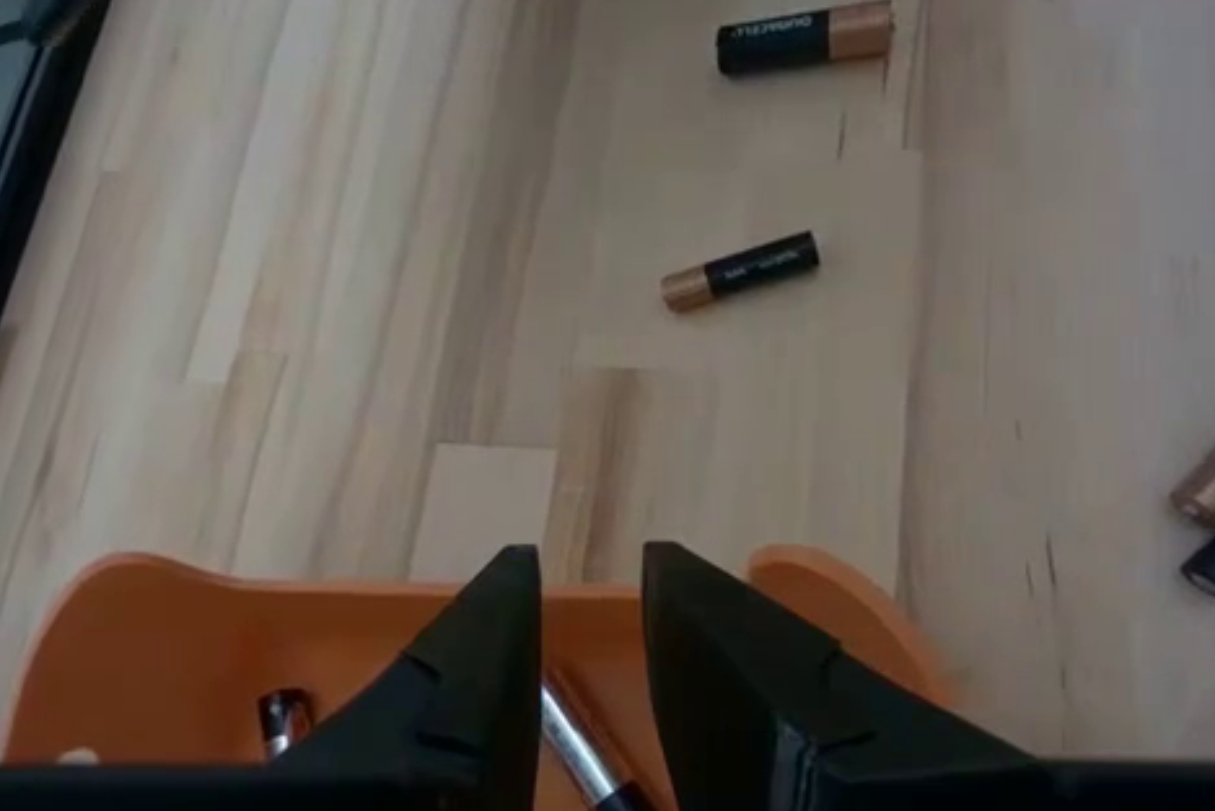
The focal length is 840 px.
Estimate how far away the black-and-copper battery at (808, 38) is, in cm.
22.9
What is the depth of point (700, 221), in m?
0.250
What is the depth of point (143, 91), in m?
0.397
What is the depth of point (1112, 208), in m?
0.203
